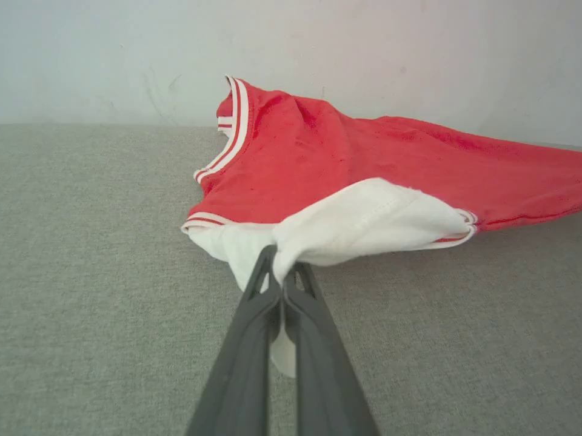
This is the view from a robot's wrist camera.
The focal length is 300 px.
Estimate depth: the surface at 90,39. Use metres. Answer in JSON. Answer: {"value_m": 0.371}
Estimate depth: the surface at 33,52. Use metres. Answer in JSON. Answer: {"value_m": 0.370}
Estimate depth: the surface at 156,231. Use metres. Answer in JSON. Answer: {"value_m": 0.217}
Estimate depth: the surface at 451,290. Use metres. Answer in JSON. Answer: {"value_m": 0.207}
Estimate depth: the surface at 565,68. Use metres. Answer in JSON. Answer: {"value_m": 0.517}
